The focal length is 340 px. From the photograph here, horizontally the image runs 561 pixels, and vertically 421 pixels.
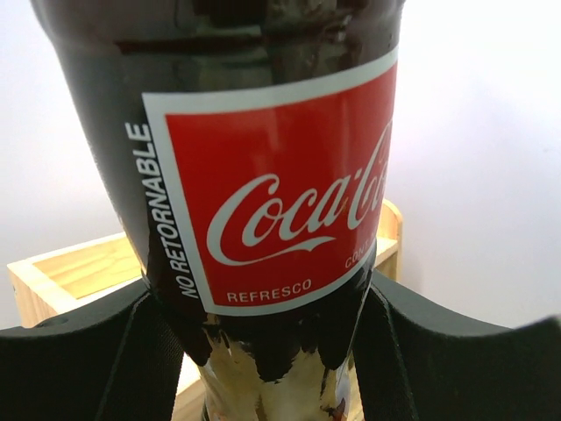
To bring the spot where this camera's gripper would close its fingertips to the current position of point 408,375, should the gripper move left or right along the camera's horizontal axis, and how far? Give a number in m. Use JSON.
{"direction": "right", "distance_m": 0.032}

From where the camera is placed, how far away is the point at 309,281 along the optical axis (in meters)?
0.076

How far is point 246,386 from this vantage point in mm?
96

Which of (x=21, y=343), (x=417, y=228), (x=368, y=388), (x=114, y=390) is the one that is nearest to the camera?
(x=21, y=343)

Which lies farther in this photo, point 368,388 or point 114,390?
point 368,388

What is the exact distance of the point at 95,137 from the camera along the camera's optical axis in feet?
0.203

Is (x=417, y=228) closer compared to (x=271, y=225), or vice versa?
(x=271, y=225)

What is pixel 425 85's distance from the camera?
1.707 feet

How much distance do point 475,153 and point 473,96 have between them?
0.083m

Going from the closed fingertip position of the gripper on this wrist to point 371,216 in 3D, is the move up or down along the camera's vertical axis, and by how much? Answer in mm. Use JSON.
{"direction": "up", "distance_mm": 18}

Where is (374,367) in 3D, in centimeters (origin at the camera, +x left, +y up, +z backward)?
(-2.6, -4.3, -9.7)

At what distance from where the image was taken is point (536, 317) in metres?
0.514

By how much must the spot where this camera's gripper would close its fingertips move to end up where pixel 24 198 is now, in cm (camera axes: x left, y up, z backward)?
(26.9, 3.6, -21.3)

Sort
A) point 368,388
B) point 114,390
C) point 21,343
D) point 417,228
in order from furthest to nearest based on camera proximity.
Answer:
point 417,228 > point 368,388 > point 114,390 > point 21,343

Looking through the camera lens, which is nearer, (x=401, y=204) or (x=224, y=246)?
(x=224, y=246)

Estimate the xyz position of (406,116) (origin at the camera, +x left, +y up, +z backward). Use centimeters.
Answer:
(-19.9, 15.9, -55.0)

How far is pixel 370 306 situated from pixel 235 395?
4.7 cm

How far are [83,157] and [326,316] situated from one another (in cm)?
41.3

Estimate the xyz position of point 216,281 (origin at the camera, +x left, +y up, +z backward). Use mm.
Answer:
(14, -14, -72)

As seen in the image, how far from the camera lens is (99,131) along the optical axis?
60 mm

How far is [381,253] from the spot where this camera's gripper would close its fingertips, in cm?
31.8

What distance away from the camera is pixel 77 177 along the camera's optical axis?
401 mm

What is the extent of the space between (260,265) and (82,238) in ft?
1.371

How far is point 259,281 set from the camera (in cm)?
7.3

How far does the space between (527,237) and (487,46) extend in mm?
276

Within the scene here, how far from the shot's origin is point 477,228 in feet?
1.756

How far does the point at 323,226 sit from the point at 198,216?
0.025 metres
